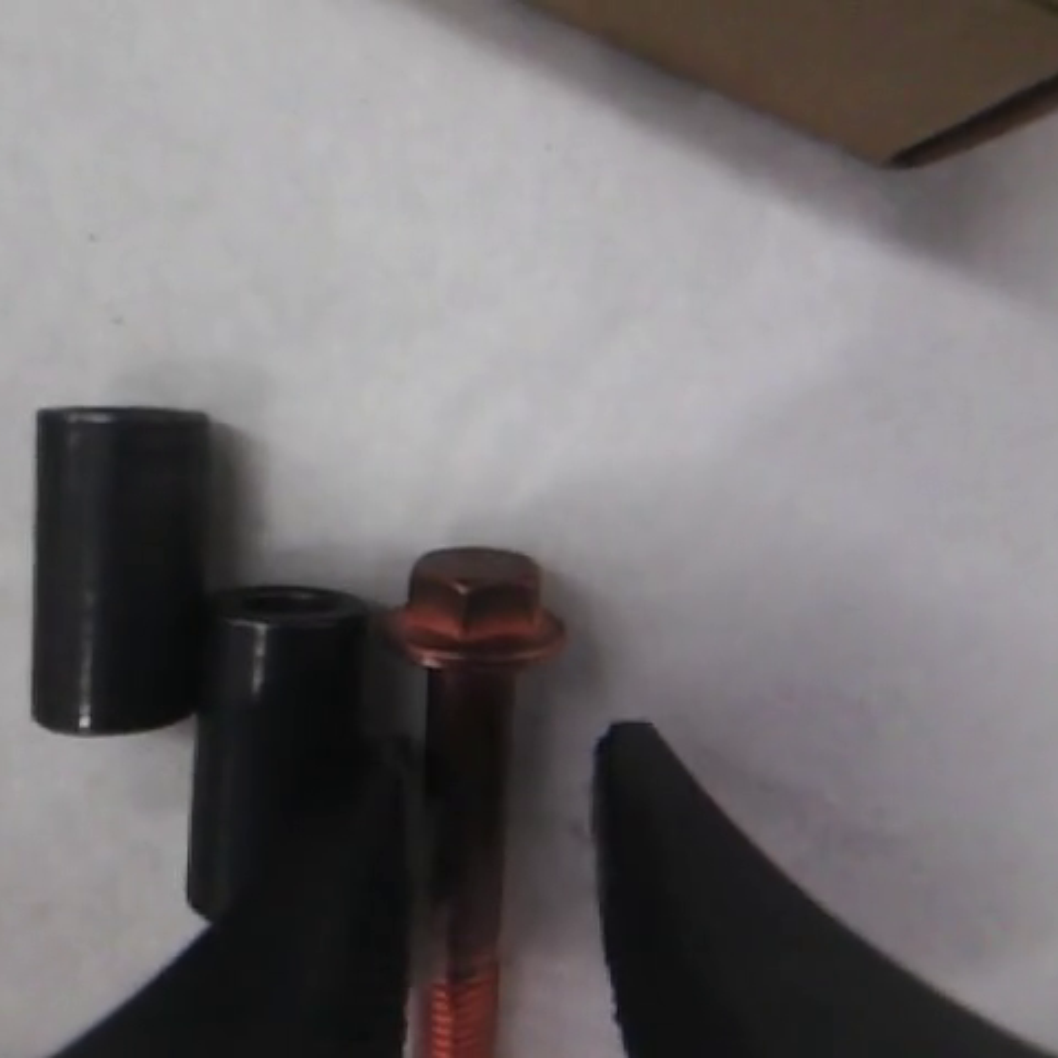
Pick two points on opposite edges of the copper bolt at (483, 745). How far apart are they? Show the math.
Real size ≈ 5.2 cm
Edges: (471, 550), (499, 981)
Apparent size = √((499 − 471)² + (981 − 550)²) = 432 px
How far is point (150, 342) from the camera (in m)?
0.126
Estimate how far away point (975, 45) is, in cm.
8.9
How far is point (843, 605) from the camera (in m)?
0.129
